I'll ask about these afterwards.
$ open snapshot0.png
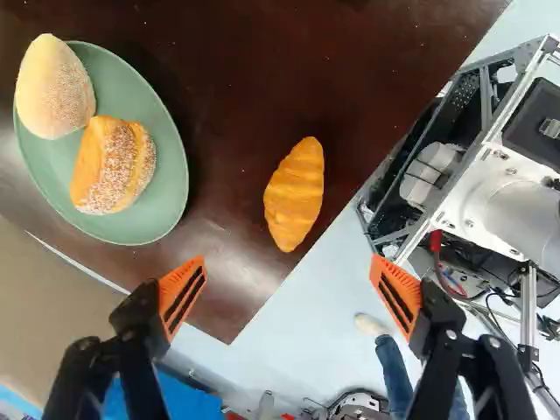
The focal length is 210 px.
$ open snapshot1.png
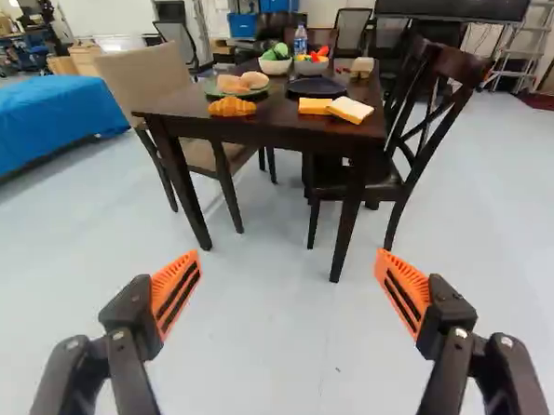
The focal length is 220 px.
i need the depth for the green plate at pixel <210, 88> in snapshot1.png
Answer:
0.854 m
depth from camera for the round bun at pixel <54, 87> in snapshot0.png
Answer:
0.210 m
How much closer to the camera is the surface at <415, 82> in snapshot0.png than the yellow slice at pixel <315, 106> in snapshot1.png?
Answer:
0.471 m
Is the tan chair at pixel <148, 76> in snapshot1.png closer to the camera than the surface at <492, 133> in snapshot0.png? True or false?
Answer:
False
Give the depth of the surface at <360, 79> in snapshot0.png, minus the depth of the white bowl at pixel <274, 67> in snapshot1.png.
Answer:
-0.835 m
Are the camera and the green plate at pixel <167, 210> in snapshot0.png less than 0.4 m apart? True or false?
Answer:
True
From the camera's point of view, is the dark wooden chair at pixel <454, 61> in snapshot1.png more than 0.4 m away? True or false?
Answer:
True
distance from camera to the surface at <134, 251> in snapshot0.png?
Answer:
0.338 m
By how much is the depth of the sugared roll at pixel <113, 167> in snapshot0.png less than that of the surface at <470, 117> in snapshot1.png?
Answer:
2.286 m
